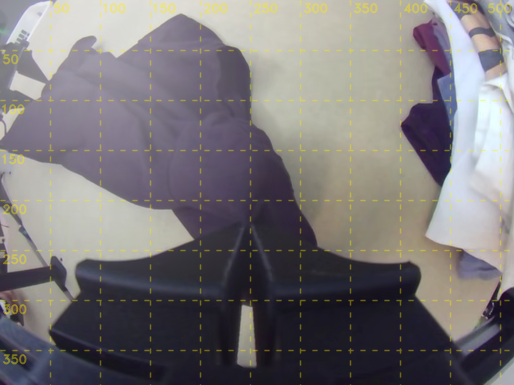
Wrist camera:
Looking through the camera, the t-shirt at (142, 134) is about 238mm away.
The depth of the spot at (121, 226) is 287mm.
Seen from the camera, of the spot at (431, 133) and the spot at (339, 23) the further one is the spot at (339, 23).
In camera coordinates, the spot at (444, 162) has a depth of 205mm.
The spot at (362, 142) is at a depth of 238mm.
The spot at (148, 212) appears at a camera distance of 280mm.
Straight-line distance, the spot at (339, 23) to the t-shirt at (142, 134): 274mm.
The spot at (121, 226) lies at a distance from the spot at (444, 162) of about 395mm.
